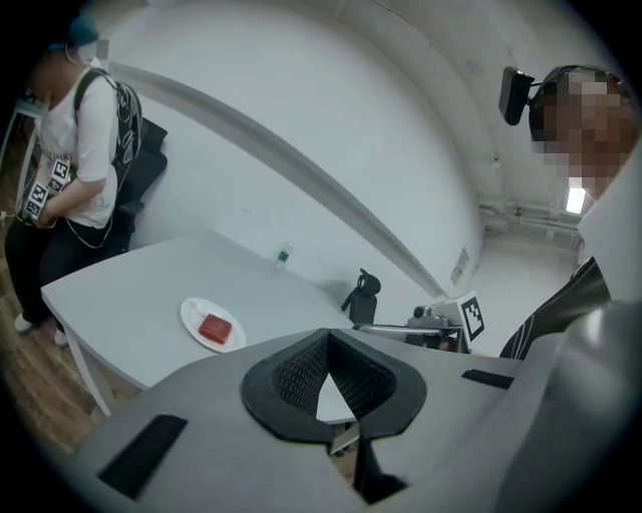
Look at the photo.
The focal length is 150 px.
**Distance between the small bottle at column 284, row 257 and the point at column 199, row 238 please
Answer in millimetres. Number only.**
531

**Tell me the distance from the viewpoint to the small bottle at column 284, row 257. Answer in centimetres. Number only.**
101.3

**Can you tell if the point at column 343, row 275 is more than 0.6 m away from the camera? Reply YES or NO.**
YES

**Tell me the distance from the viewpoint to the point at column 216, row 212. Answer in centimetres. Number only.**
83.9

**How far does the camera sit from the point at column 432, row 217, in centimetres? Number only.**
130.3

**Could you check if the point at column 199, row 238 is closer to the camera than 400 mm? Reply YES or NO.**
NO

